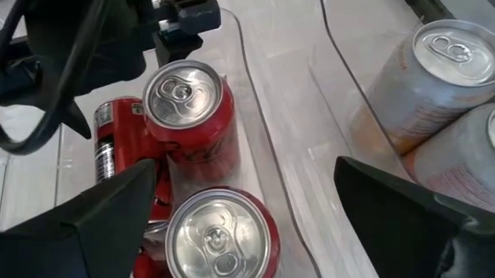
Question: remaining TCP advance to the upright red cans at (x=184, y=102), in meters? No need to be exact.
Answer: Around 0.09 m.

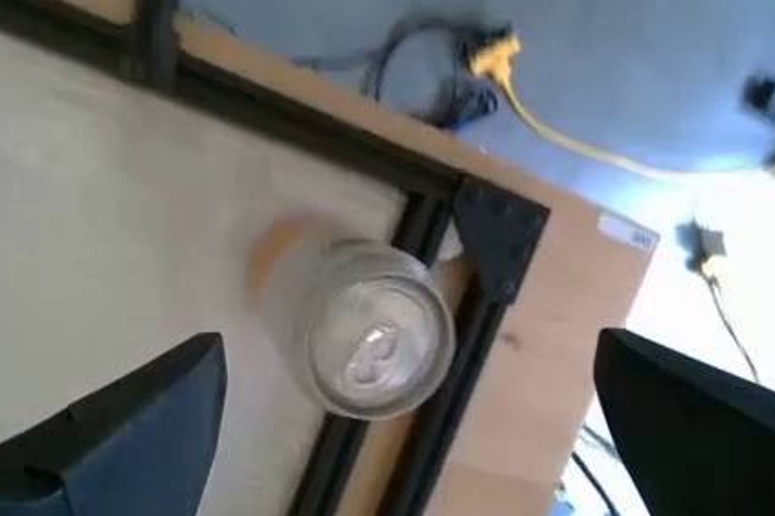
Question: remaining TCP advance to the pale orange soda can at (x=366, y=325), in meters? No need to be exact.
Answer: Around 0.09 m.

